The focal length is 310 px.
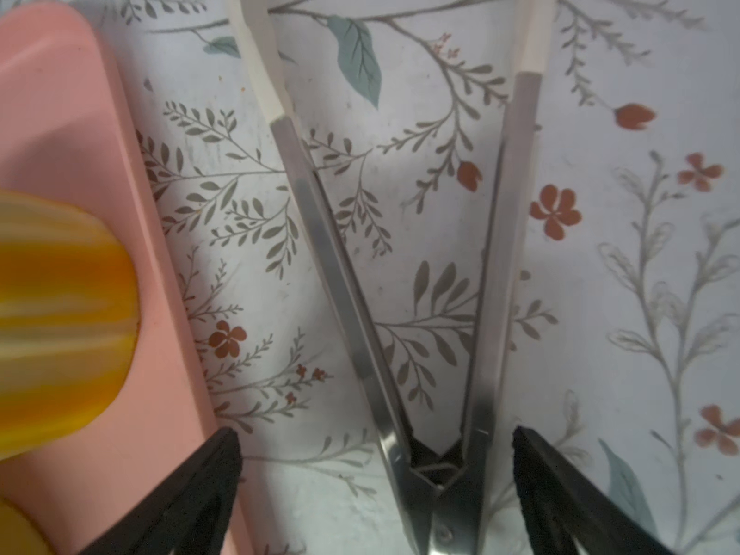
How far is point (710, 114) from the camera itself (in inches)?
3.84

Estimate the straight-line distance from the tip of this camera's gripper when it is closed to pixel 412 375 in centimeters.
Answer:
2.5

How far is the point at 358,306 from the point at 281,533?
0.081 m

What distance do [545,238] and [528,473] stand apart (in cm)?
6.8

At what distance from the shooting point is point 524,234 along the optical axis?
10.5 centimetres

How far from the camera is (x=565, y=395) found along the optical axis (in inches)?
3.98

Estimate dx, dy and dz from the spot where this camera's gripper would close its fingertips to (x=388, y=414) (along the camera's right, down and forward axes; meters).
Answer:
(0.005, -0.005, 0.011)

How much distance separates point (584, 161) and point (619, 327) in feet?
0.176

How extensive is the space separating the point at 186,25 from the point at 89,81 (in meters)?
0.047

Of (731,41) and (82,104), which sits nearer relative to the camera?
(731,41)

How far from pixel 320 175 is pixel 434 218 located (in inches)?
1.83

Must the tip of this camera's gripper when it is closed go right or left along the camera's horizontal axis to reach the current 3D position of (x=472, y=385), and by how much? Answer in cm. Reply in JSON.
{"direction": "right", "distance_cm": 3.2}

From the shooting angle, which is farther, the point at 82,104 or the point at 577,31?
the point at 82,104

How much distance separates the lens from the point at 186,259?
0.417 ft

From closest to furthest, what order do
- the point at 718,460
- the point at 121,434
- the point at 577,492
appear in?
the point at 577,492 → the point at 718,460 → the point at 121,434

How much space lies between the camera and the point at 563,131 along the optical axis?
105 mm

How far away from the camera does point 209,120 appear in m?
0.129

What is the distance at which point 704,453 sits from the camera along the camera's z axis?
0.093m

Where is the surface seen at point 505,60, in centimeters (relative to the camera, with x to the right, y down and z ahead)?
(5.0, -7.5, 11.0)

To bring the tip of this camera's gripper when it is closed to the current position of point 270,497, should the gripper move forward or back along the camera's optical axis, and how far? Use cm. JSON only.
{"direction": "forward", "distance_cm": 2.0}

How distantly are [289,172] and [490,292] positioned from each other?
0.275ft

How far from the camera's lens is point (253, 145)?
125mm

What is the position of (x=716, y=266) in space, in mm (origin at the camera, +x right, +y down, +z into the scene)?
(111, -3, 95)

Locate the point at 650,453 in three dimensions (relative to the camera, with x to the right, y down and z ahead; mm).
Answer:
(89, 52, 96)

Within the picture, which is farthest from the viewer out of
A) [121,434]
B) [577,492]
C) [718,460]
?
[121,434]

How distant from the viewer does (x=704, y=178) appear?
97 millimetres
